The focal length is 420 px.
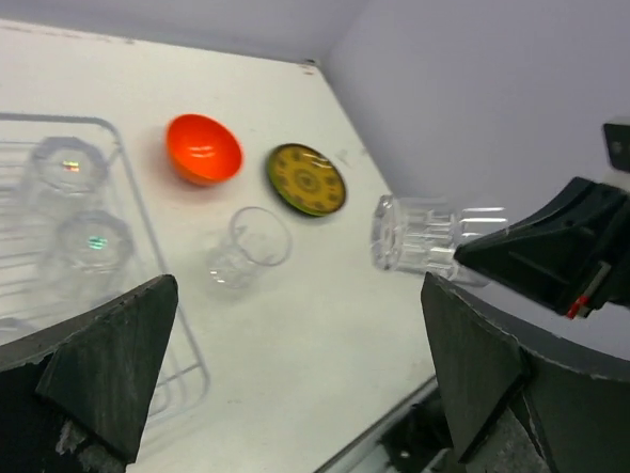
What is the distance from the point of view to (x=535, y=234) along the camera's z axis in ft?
0.993

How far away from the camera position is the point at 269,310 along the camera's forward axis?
574 millimetres

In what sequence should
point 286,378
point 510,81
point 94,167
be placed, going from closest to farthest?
point 94,167, point 286,378, point 510,81

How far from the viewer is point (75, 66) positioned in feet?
1.910

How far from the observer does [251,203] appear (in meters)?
0.648

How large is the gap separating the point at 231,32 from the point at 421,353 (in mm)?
688

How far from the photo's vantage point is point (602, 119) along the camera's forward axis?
25.54 inches

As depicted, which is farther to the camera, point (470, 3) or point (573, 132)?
point (470, 3)

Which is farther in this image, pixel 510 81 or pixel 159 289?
pixel 510 81

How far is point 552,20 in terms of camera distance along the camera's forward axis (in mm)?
673

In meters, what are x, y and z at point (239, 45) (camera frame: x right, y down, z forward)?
(-0.149, -0.379, 0.824)

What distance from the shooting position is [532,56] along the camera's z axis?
2.307ft

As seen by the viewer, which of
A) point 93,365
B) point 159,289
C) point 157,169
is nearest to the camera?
point 93,365

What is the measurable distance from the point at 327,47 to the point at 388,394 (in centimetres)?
76.2

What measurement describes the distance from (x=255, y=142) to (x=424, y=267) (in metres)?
0.482

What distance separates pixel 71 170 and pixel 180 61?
399 mm

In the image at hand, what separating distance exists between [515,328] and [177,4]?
770mm

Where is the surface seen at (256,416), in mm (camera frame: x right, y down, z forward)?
(-69, 213, 490)

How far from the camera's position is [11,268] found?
41.8 cm

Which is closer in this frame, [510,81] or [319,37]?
[510,81]

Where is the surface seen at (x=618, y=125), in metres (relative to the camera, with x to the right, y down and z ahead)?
(0.227, -0.083, 0.306)

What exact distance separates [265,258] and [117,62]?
1.234 ft

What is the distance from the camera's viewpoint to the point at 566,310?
0.990ft
